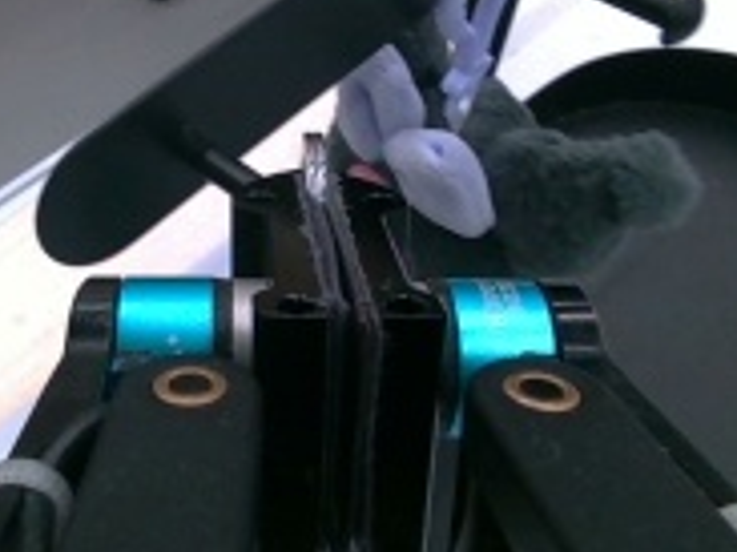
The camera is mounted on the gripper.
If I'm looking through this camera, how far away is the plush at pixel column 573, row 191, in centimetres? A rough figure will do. The depth of the plush at pixel column 573, row 191 is 17 centimetres.
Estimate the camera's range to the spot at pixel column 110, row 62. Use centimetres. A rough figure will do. In camera coordinates, the spot at pixel column 110, row 62 has a depth of 124 centimetres.
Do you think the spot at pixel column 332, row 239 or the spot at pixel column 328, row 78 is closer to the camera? Of the spot at pixel column 332, row 239 and the spot at pixel column 328, row 78, the camera is closer to the spot at pixel column 332, row 239.
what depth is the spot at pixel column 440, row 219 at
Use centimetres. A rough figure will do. From where the picture was taken, the spot at pixel column 440, row 219 is about 18 centimetres away.
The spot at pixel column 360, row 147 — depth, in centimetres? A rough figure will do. From the lens, the spot at pixel column 360, row 147 is about 19 centimetres away.
